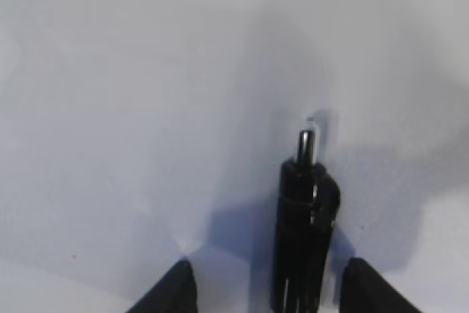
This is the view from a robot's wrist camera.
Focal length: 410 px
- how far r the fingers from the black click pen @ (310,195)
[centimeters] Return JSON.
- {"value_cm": 3.3}
